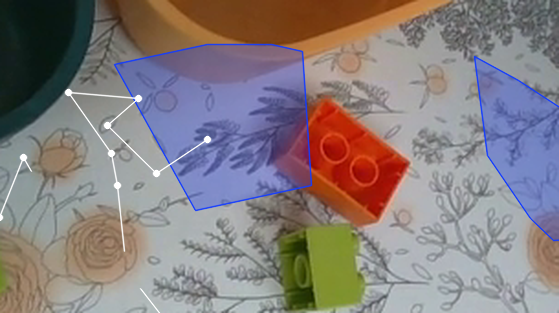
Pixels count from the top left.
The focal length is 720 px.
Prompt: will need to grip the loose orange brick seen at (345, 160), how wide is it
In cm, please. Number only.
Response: 5.0

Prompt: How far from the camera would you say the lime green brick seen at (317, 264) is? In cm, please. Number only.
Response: 27.0

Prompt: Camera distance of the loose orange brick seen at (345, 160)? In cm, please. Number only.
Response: 30.0

